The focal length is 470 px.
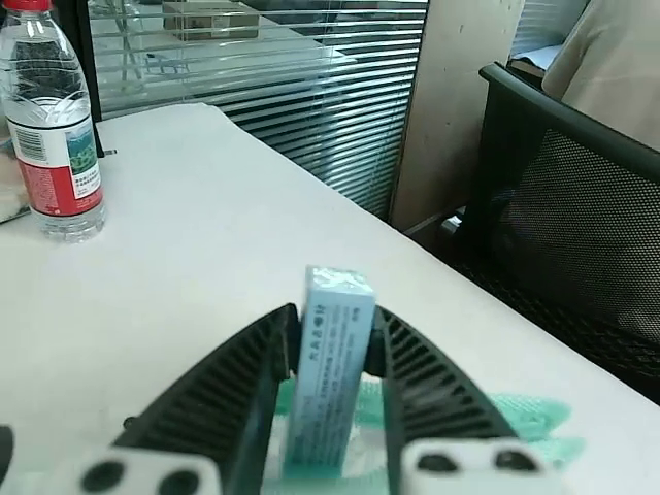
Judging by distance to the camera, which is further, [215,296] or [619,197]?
[619,197]

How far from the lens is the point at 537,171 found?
24.84 inches

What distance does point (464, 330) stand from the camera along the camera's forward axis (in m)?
0.408

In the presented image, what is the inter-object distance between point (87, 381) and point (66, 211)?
13.5cm

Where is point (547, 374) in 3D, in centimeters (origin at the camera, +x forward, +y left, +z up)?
(38.6, -18.3, -11.1)

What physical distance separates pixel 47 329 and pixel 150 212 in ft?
0.501

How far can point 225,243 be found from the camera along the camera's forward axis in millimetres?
441

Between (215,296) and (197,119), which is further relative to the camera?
(197,119)

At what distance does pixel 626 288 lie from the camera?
0.582 meters

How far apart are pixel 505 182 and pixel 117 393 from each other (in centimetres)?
58.2

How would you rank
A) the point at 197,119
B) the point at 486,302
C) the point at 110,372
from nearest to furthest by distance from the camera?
the point at 110,372
the point at 486,302
the point at 197,119

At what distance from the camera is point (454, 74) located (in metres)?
1.013

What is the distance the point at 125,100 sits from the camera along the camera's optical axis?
61.9 cm

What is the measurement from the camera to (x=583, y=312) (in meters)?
0.640

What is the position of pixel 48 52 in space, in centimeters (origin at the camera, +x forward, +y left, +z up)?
(29.5, 17.3, 11.8)

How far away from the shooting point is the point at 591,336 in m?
0.638

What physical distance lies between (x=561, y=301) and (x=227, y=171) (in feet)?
1.612

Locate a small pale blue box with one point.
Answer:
(325, 391)
